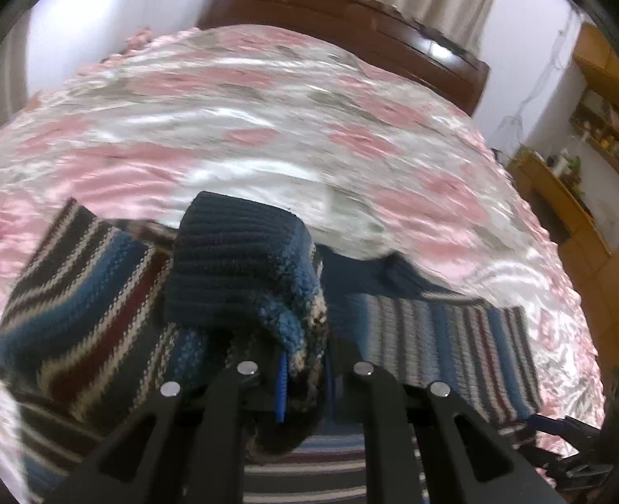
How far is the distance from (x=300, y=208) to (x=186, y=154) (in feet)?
0.527

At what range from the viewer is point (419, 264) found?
0.300m

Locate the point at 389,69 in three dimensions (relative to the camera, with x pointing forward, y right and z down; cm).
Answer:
(106.0, 43.8, -100.0)

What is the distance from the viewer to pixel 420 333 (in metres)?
0.223

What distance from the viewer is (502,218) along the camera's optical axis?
48.5cm

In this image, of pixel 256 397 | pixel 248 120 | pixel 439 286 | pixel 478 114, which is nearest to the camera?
pixel 256 397

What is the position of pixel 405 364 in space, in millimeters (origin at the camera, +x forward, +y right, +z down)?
(198, 87, 100)

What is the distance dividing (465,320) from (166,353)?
296mm

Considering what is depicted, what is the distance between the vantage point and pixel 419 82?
1.114m

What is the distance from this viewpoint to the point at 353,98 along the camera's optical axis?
656mm

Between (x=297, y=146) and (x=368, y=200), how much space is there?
5.80 inches

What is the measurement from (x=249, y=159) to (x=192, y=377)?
26.6 cm

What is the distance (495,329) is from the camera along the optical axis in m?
0.245

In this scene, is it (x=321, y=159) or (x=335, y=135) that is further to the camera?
(x=335, y=135)

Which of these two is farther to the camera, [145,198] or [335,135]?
[335,135]

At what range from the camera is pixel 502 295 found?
0.312 metres

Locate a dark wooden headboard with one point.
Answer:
(344, 37)

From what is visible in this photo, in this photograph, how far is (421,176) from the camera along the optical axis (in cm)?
47.0
